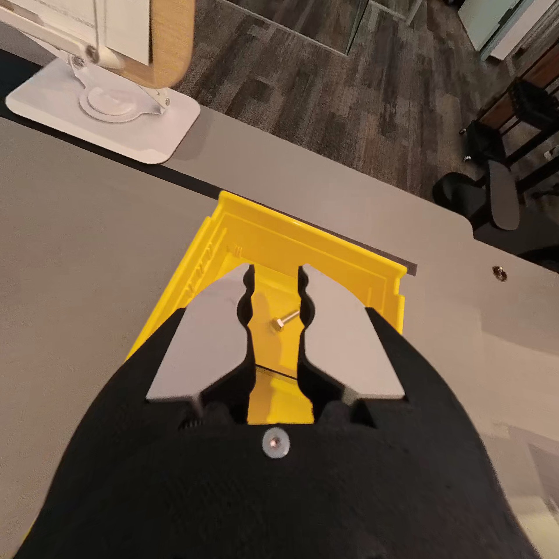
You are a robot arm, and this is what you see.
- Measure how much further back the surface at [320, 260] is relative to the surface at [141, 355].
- Looks like 208 mm.
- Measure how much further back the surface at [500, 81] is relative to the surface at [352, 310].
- Looks like 2468 mm.
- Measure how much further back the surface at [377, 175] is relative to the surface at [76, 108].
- Looks like 1197 mm.
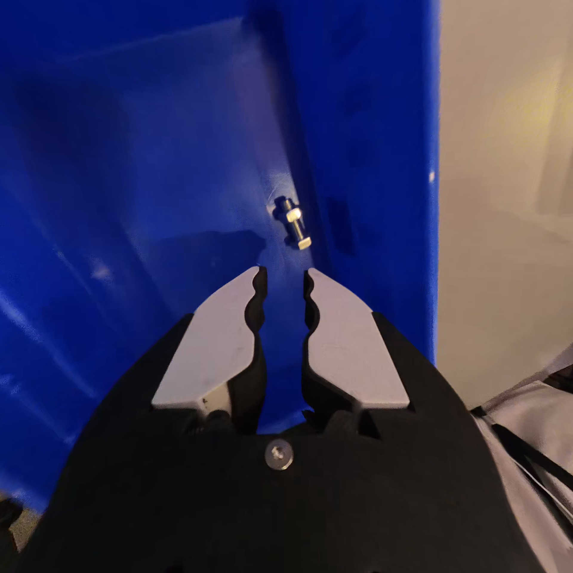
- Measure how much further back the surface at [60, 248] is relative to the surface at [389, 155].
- Looks like 53 mm.
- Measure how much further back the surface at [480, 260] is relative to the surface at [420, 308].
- Looks like 127 mm.
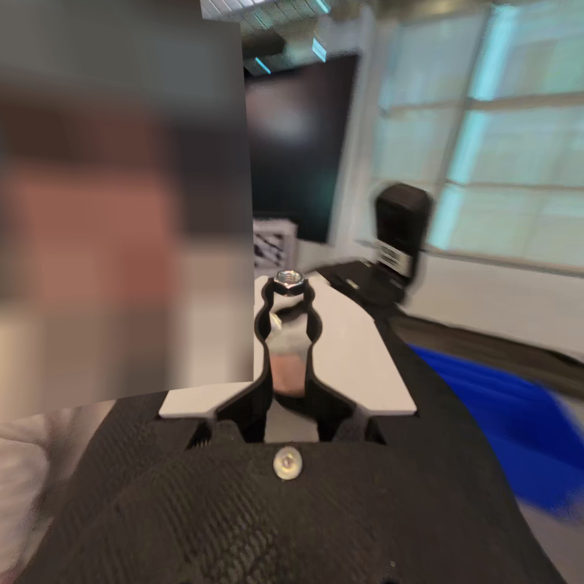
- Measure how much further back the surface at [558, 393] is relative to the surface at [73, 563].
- Looks like 1745 mm.
